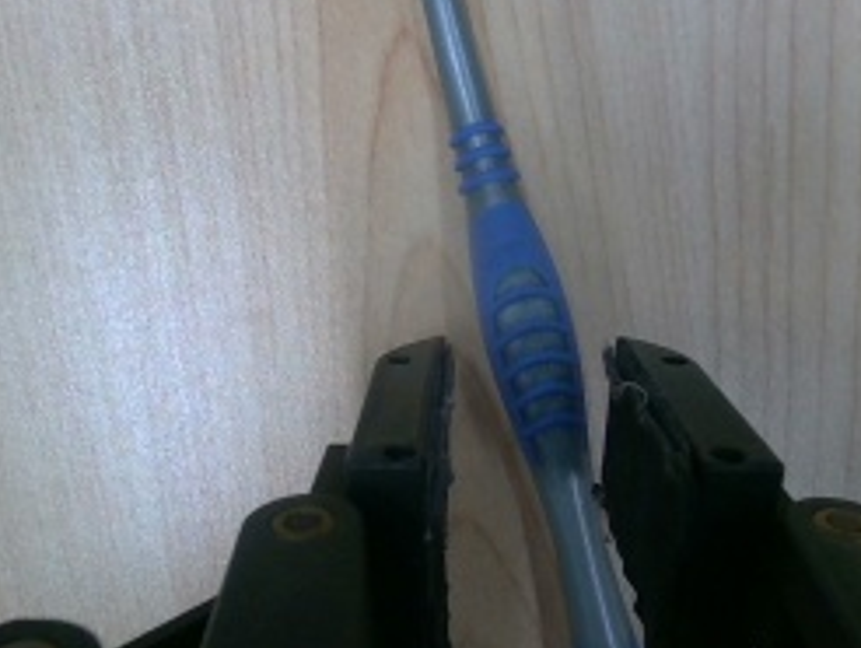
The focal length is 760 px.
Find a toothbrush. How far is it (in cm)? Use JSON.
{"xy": [512, 274], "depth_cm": 10.8}
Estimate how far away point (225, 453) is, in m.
0.119
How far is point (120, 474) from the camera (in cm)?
11.8
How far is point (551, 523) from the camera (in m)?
0.121
